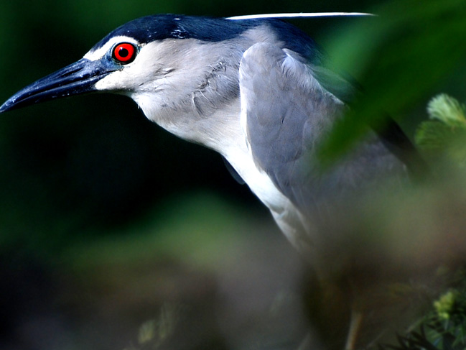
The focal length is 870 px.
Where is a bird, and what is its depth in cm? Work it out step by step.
Location: (247, 125)
Edges: (138, 19), (362, 309)
Span in pixels = √((362 − 138)² + (309 − 19)²) = 366 px
True span ≈ 25.0 cm
Depth = focal length × true span ÷ span in pixels = 870 × 25.0 ÷ 366 = 59.4 cm
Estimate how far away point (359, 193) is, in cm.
62.9
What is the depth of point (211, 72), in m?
0.592
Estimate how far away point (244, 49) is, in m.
0.604
